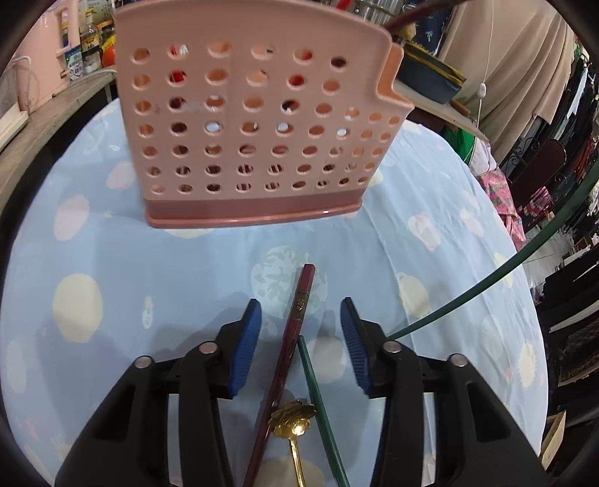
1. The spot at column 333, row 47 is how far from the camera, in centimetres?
8 cm
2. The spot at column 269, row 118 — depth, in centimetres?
11 cm
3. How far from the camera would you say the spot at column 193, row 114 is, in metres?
0.09 m
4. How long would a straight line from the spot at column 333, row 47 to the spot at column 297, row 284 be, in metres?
0.14 m
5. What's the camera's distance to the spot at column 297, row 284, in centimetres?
15 cm
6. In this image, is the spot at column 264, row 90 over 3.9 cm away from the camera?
Yep
